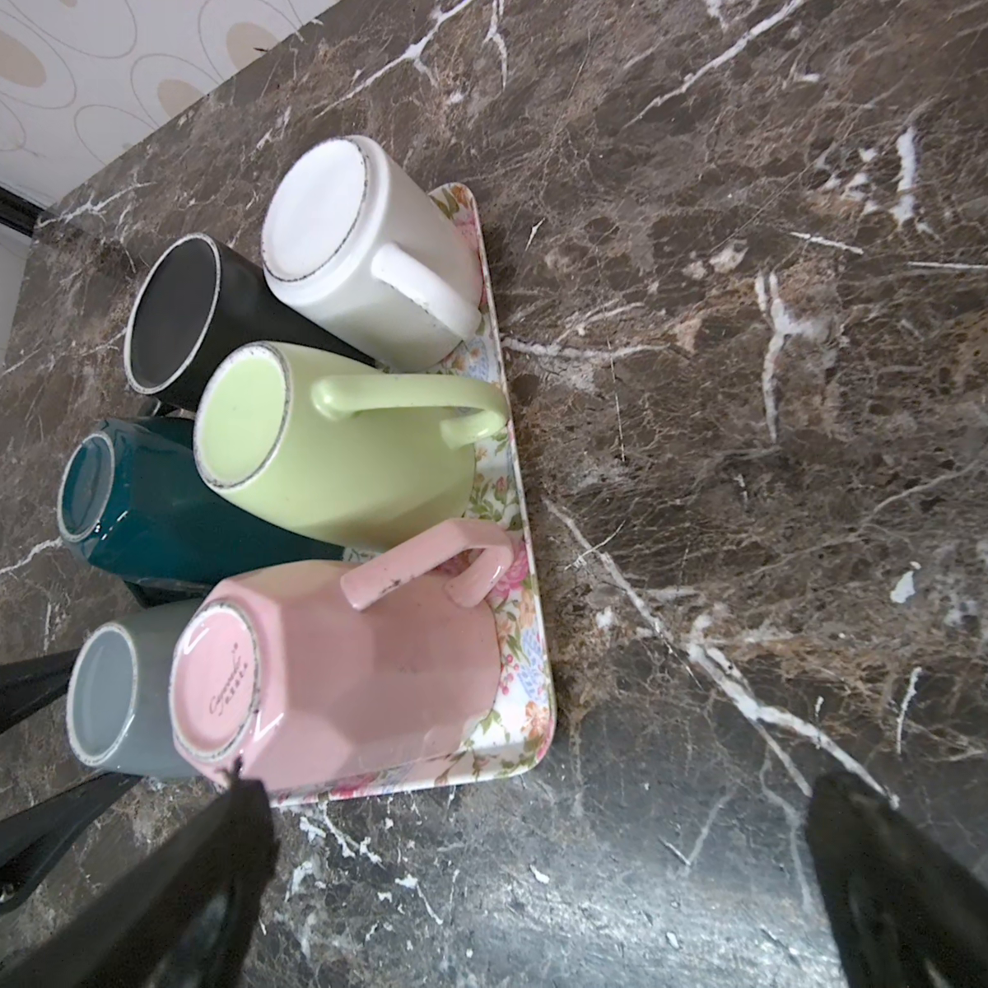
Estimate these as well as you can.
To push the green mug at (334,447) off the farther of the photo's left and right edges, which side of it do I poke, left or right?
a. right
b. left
b. left
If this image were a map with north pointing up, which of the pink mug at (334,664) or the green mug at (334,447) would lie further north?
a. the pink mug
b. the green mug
b. the green mug
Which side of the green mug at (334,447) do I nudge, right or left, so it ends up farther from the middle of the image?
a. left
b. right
b. right
